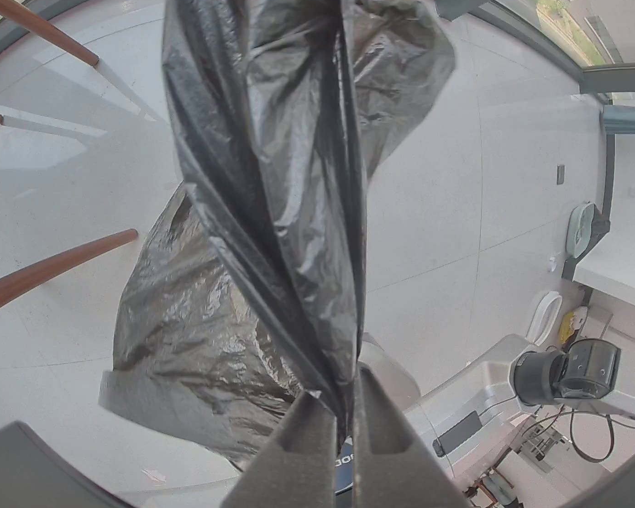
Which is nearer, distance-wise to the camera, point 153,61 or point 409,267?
point 153,61

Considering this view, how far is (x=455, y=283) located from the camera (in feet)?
2.715

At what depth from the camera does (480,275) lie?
0.872m

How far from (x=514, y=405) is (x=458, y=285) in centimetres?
64.6

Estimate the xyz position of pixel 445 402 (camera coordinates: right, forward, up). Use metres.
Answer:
(0.182, 0.286, -0.220)

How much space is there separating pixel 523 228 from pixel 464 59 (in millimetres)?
823

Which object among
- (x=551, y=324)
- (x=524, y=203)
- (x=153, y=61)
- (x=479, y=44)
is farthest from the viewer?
(x=551, y=324)

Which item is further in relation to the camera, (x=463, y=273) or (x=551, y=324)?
(x=551, y=324)

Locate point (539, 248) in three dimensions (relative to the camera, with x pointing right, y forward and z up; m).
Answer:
(1.258, 1.016, 0.013)

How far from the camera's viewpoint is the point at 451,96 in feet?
1.919

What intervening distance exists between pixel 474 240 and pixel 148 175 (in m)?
1.039

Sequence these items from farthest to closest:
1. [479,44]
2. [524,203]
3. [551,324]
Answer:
[551,324], [524,203], [479,44]

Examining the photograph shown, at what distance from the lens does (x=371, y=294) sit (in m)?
0.703

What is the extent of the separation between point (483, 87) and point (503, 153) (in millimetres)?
272

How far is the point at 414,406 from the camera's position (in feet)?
0.948

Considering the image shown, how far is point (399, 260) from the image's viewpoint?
27.72 inches

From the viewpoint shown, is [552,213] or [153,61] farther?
[552,213]

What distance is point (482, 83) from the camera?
60.0cm

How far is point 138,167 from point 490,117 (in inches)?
42.78

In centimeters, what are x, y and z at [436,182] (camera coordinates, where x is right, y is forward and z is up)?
(36.9, 66.4, 22.0)

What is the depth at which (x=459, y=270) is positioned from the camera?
81.5 cm

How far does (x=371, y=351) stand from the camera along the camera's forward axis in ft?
1.612

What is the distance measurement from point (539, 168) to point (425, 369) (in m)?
1.120
